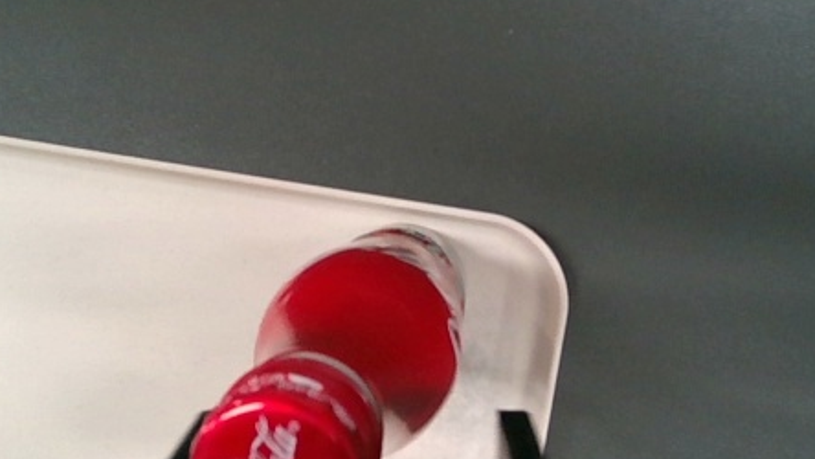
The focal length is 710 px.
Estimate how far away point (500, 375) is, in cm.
26.9
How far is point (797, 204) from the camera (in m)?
0.26
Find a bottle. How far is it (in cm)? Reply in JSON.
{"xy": [351, 373], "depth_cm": 12.5}
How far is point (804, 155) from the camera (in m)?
0.26
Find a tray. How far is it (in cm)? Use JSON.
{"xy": [30, 311], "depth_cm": 28.4}
